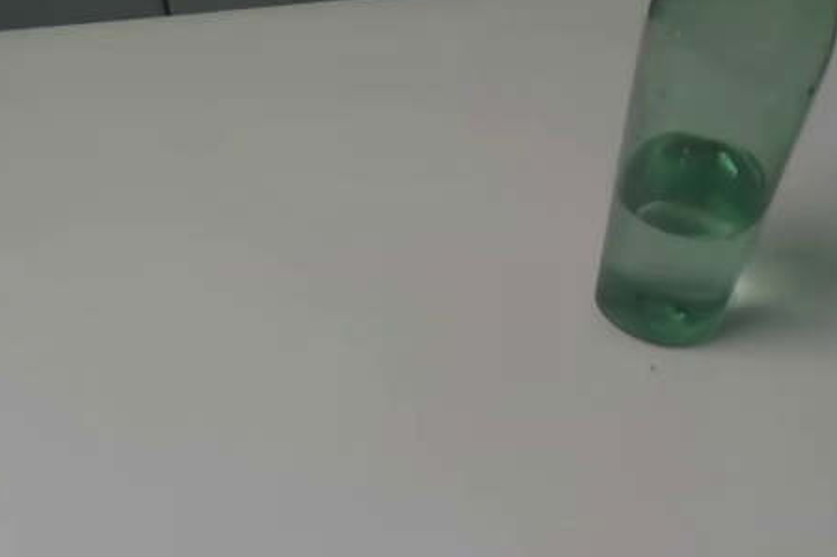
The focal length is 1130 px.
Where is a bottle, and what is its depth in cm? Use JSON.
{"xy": [740, 30], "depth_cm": 38.5}
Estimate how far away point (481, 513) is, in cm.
44.4
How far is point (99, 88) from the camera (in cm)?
62.3
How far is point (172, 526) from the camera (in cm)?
44.3
